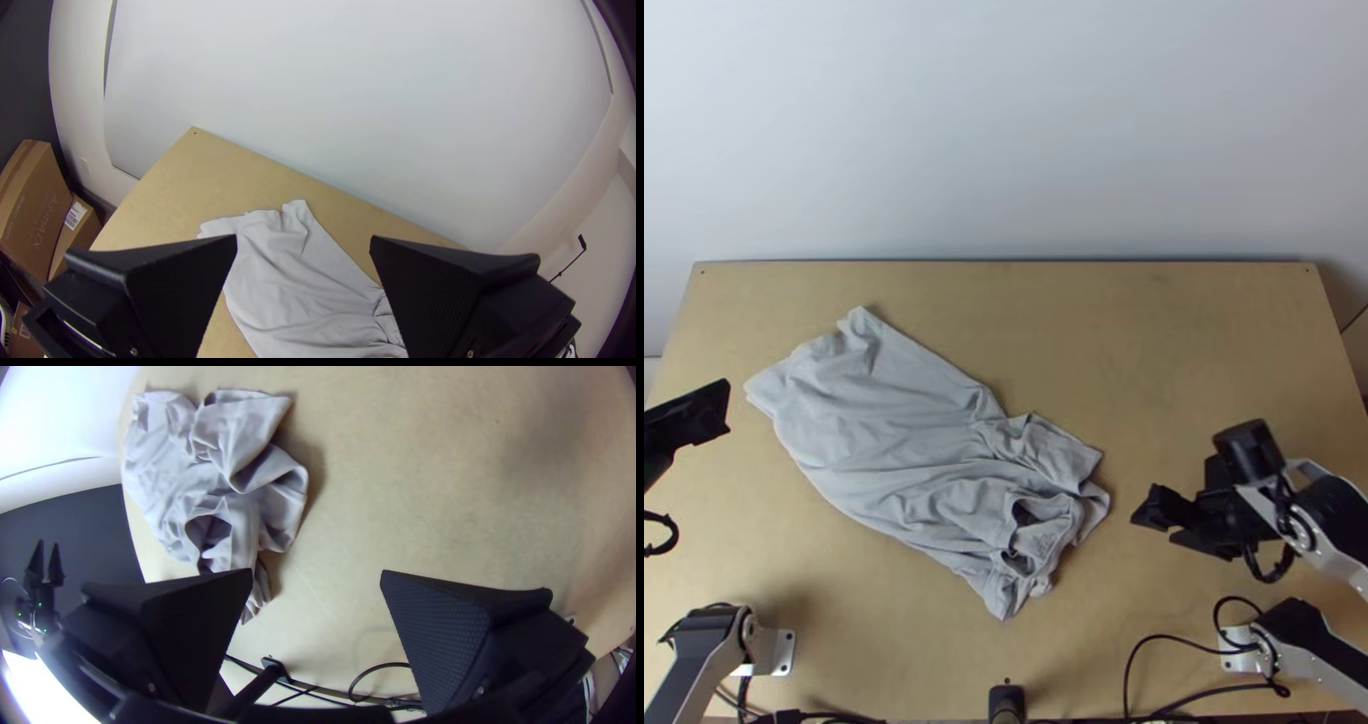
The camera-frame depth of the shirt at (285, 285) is 39 cm.
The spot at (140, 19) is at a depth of 37 cm.
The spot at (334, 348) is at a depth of 33 cm.
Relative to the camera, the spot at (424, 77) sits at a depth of 43 cm.
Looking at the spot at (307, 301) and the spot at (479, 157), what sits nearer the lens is the spot at (307, 301).
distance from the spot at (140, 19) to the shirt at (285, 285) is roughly 74 cm
